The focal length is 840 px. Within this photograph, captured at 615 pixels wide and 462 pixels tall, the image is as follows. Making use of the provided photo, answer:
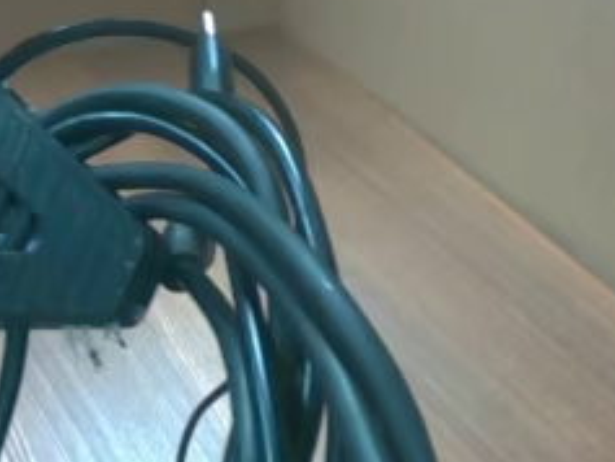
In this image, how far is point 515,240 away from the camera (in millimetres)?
794

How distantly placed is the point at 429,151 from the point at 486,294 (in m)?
0.229

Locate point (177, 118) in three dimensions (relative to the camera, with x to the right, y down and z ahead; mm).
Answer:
(-21, -18, 139)

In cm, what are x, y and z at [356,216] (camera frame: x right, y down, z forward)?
(4.7, -1.3, 80.1)

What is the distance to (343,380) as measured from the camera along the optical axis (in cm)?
10.7

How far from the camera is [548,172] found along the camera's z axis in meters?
0.791

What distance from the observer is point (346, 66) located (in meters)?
1.023

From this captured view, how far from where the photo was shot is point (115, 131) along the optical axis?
0.465ft

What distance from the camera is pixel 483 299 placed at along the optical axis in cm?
71.9

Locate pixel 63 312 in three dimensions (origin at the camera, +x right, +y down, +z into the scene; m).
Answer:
(-0.036, 0.012, 0.124)

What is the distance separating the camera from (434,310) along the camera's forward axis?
0.704 m

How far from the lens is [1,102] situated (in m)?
0.127

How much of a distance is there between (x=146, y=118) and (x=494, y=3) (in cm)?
71.6

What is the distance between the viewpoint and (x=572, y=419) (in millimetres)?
618
